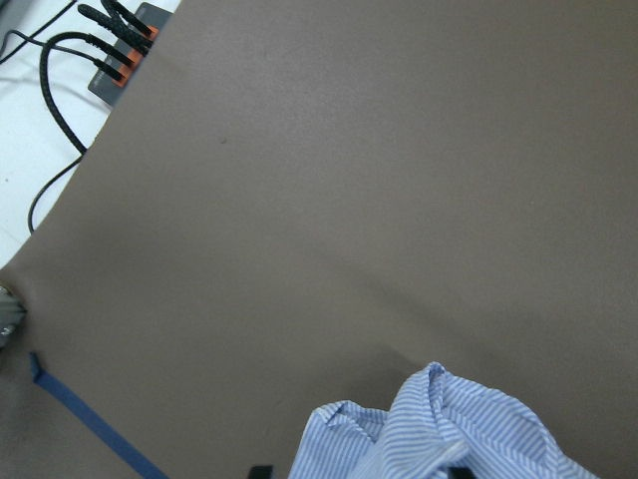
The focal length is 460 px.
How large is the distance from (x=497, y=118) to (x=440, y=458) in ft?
0.572

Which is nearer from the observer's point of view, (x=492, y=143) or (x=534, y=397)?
(x=534, y=397)

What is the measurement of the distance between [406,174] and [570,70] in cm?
10.2

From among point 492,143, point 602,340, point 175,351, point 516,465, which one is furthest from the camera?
point 175,351

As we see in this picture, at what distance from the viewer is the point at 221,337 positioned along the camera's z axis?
0.875 ft

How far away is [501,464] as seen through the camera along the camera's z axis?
0.586ft

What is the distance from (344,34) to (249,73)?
0.203ft

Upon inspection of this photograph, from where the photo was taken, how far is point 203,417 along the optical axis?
263 millimetres

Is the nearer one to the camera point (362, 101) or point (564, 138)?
point (564, 138)

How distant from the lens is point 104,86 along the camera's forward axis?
394 millimetres

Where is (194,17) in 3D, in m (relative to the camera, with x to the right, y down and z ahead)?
(-0.081, -0.142, 0.296)

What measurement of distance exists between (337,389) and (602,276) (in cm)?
14.7

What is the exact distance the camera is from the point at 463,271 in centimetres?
24.4

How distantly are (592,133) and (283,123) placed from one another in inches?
6.63

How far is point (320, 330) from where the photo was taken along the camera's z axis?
0.840 ft

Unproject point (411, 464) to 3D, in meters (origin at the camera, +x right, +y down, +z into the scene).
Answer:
(0.035, 0.087, 0.177)

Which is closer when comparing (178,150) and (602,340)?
(602,340)

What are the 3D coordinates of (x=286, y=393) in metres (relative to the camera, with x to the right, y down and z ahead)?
(-0.019, 0.086, 0.255)

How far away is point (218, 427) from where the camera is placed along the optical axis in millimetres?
261

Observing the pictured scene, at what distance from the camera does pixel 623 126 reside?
237 mm

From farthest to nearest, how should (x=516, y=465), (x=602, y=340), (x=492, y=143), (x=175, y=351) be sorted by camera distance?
(x=175, y=351) > (x=492, y=143) > (x=602, y=340) > (x=516, y=465)

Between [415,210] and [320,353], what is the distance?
0.311ft

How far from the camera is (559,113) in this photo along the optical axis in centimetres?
24.4
